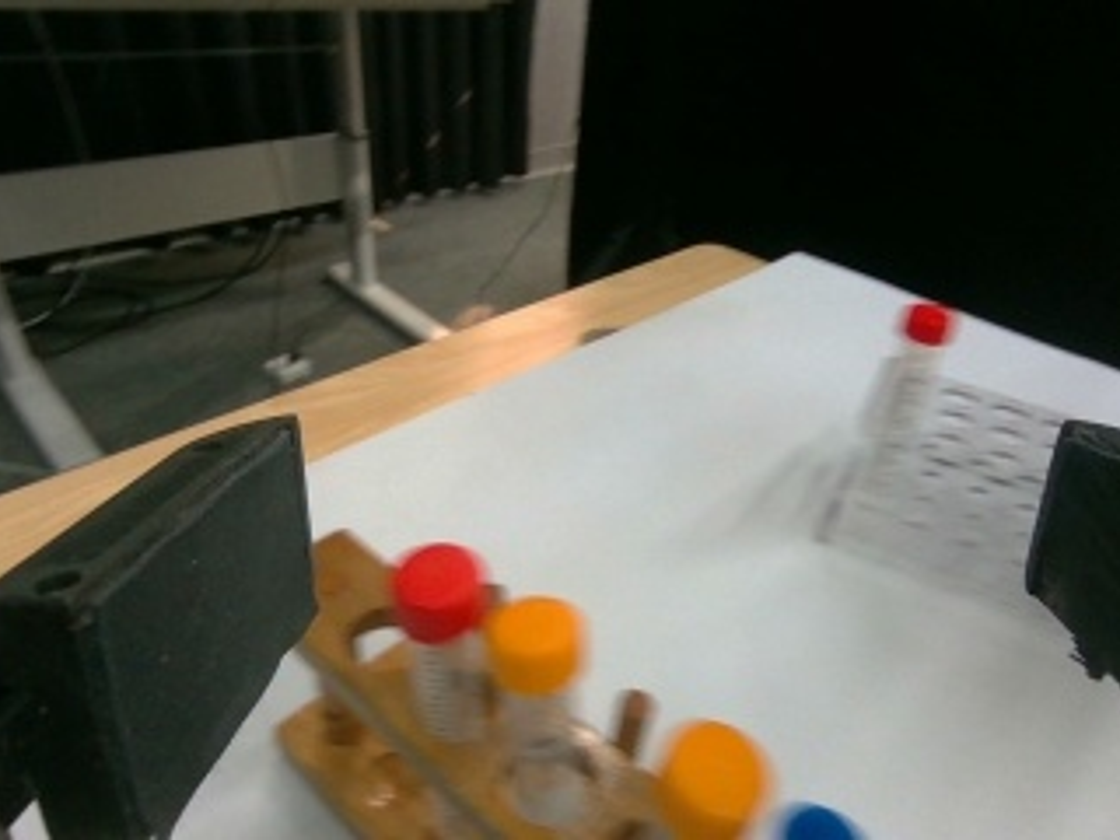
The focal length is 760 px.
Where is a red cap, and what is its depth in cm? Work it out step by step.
Pixel: (442, 572)
Edges: (439, 544), (439, 642)
Size in the image = 642 - 544 = 98 px
True size ~ 2.1 cm
Distance from the camera = focal length * true size / size in the image = 760 * 2.1 / 98 = 16.3 cm
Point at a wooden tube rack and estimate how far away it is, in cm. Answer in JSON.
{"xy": [383, 796], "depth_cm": 24.0}
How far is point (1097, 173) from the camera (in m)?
1.004
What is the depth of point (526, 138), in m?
2.668
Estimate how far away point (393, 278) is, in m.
2.013
